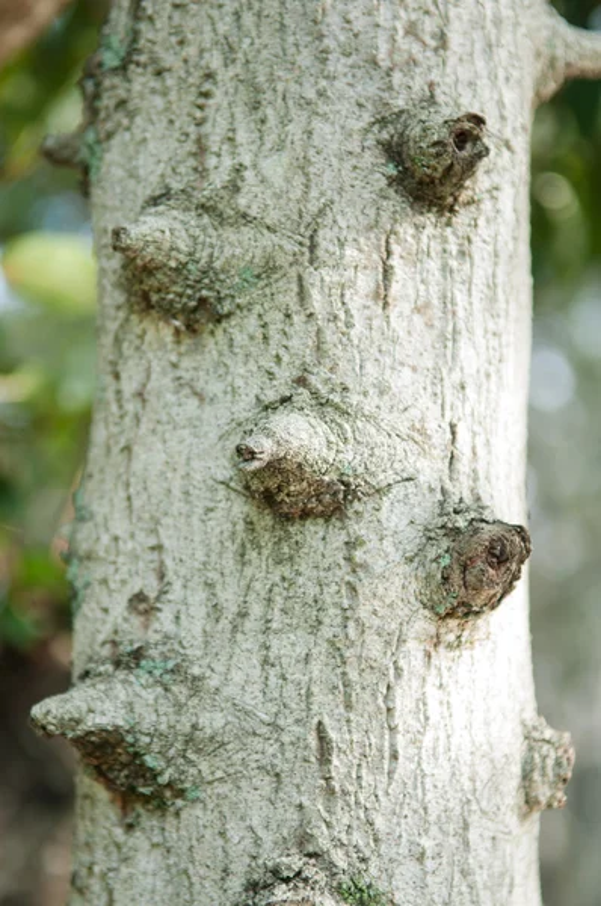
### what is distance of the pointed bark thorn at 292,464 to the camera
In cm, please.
42.5

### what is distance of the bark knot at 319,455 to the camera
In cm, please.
42.6

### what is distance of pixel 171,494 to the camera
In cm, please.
45.6

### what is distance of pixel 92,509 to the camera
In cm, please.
48.3

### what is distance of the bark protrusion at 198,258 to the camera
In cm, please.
45.3

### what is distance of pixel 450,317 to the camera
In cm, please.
45.6

